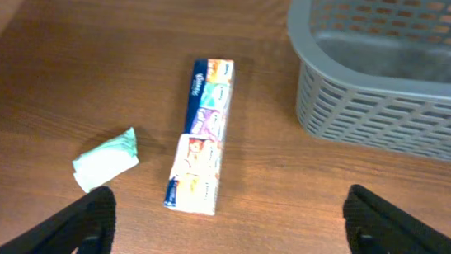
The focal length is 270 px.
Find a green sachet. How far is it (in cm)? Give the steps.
Position in the image: (106, 159)
Opposite edges: (99, 145), (116, 175)
Size in the image = √((116 - 99)² + (175 - 145)²) = 34 px
Real size ≈ 6.0 cm
Distance = focal length · real size / size in the image = 270 · 6.0 / 34 = 47.6 cm
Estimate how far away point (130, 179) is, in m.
0.469
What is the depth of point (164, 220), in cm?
43.9
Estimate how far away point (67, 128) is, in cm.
51.5
